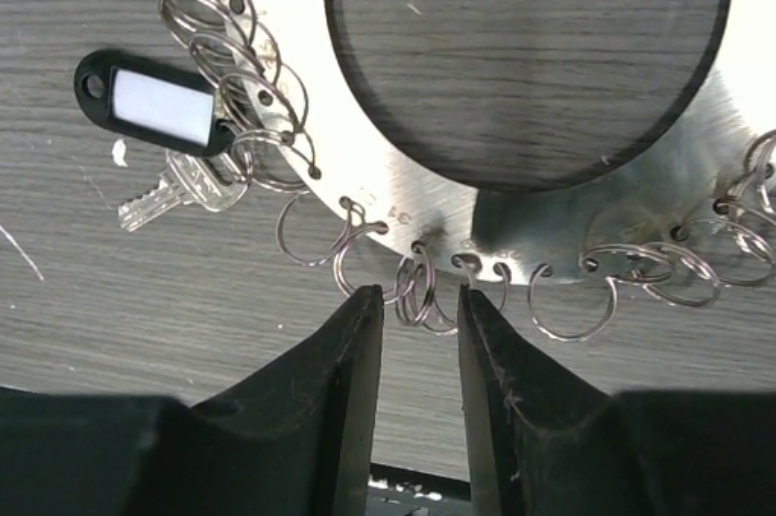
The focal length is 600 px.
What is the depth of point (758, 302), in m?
0.15
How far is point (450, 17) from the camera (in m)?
0.14
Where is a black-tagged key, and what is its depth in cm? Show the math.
Pixel: (137, 97)
Endpoints: (74, 79), (225, 124)
Span in pixels = sqrt((225 - 74)**2 + (124 - 79)**2) = 158 px
Real span ~ 4.5 cm
Distance from the camera = focal length * real span / span in pixels = 600 * 4.5 / 158 = 17.1 cm
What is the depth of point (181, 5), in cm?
15.0
